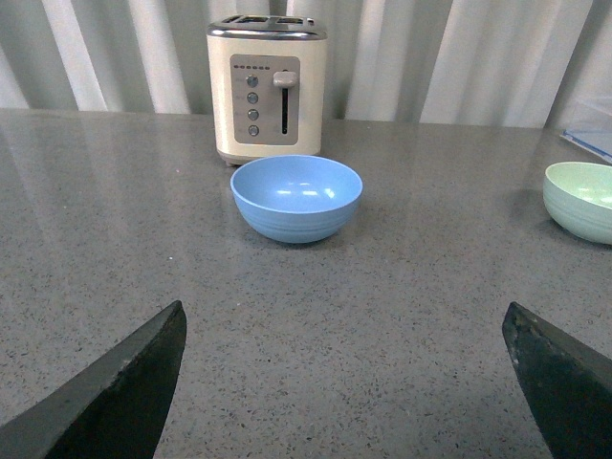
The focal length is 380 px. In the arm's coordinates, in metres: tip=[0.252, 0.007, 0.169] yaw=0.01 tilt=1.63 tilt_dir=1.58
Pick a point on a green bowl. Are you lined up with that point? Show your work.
Green bowl: pixel (582, 200)
Spot straight below the gripper: below the picture
Error right in the picture ≈ 0.275 m
Error up in the picture ≈ 0.273 m
Picture right, in the arm's axes = (cos(yaw), sin(yaw)) = (cos(0.01), sin(0.01)) = (1.000, 0.010)
Picture up, in the arm's axes = (-sin(yaw), cos(yaw)) = (-0.010, 1.000)
Move = error right × picture right + error up × picture up = 0.275 × (1.000, 0.010) + 0.273 × (-0.010, 1.000) = (0.272, 0.276) m
Goal = tip + move = (0.252, 0.007) + (0.272, 0.276) = (0.524, 0.283) m
Distance to move = √(0.272² + 0.276²) = 0.388 m
Lined up (within 0.02 m)? 0.388 ≥ 0.02, so no
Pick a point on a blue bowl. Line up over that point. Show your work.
Blue bowl: pixel (297, 198)
Spot straight below the gripper: below the picture
Error right in the picture ≈ -0.013 m
Error up in the picture ≈ 0.342 m
Picture right, in the arm's axes = (cos(yaw), sin(yaw)) = (cos(0.01), sin(0.01)) = (1.000, 0.010)
Picture up, in the arm's axes = (-sin(yaw), cos(yaw)) = (-0.010, 1.000)
Move = error right × picture right + error up × picture up = -0.013 × (1.000, 0.010) + 0.342 × (-0.010, 1.000) = (-0.016, 0.342) m
Goal = tip + move = (0.252, 0.007) + (-0.016, 0.342) = (0.236, 0.349) m
Distance to move = √((-0.016)² + 0.342²) = 0.342 m
Lined up already (within 0.02 m)? 0.342 ≥ 0.02, so no
